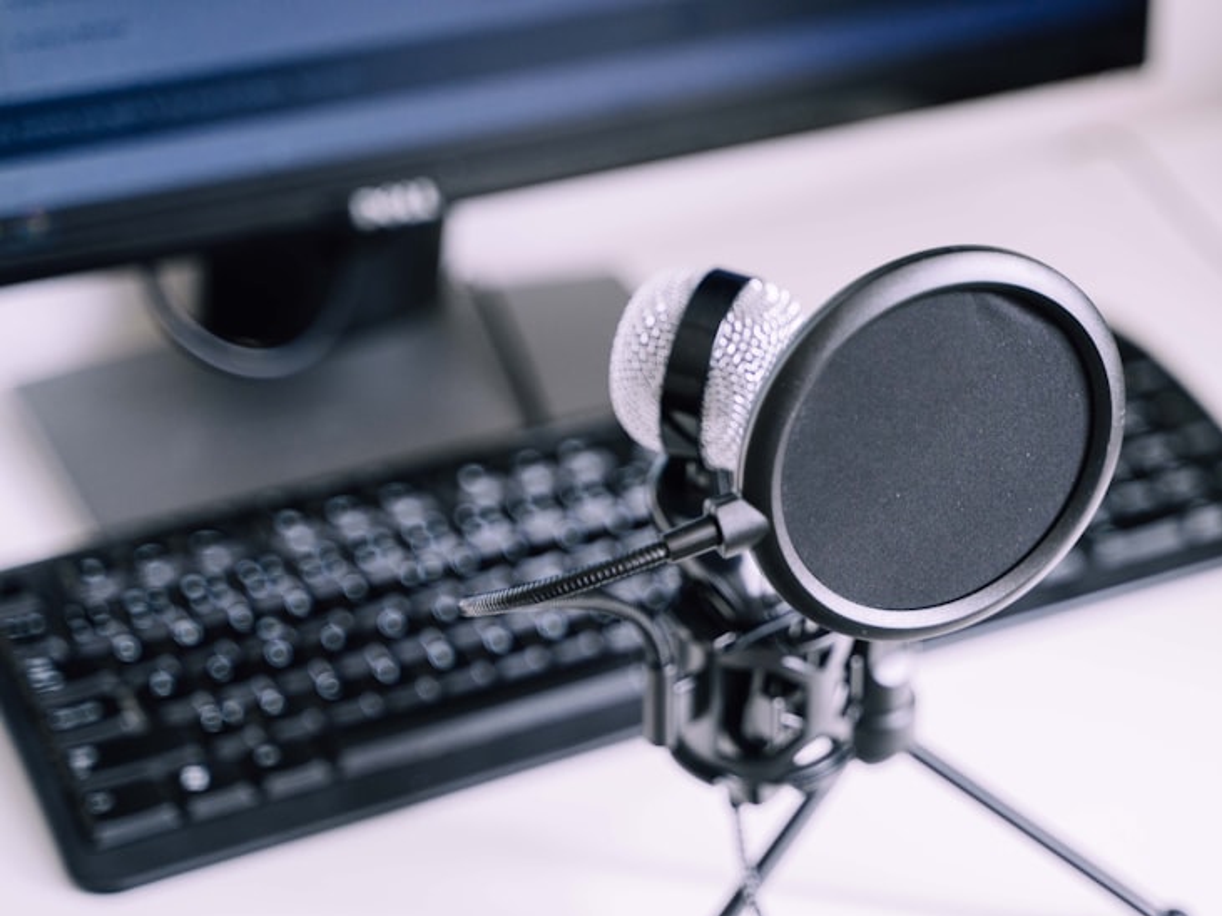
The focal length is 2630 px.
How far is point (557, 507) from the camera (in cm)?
84.4
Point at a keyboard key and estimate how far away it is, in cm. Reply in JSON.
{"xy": [127, 813], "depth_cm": 74.3}
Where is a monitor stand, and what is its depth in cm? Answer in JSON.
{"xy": [330, 403], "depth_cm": 92.1}
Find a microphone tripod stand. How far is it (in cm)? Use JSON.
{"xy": [788, 732], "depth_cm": 67.6}
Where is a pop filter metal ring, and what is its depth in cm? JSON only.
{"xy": [818, 358], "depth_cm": 59.0}
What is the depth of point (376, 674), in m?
0.782
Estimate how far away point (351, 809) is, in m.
0.758
